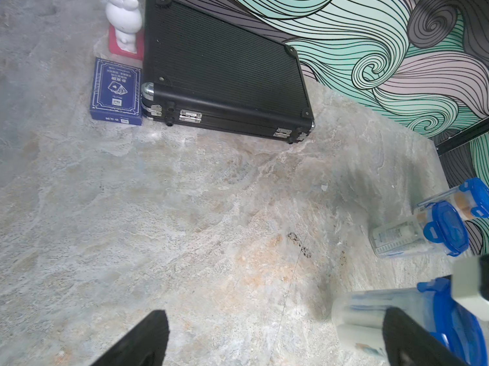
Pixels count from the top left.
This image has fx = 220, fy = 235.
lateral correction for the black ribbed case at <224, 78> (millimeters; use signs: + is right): -82
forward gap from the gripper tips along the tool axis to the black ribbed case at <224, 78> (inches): 13.3
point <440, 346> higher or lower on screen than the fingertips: lower
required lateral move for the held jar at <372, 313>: right
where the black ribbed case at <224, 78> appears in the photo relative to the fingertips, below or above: above
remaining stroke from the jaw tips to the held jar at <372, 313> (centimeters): 11.6
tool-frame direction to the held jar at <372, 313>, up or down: down
